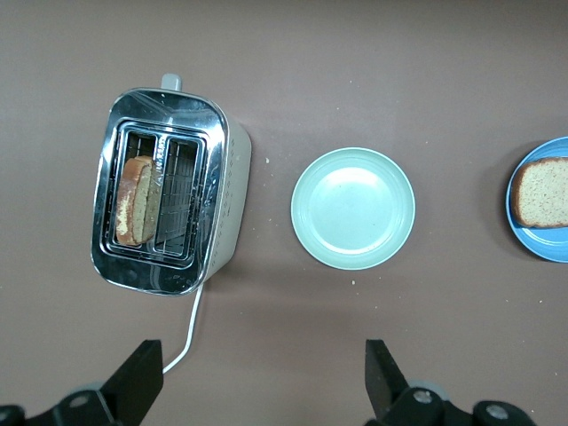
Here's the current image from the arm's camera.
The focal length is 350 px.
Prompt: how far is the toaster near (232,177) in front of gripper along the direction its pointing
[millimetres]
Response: about 302 millimetres

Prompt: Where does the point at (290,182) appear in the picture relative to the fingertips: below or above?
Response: above

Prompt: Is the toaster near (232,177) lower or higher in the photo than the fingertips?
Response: higher

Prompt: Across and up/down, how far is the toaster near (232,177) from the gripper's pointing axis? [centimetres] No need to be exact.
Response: left by 6 centimetres / up by 9 centimetres

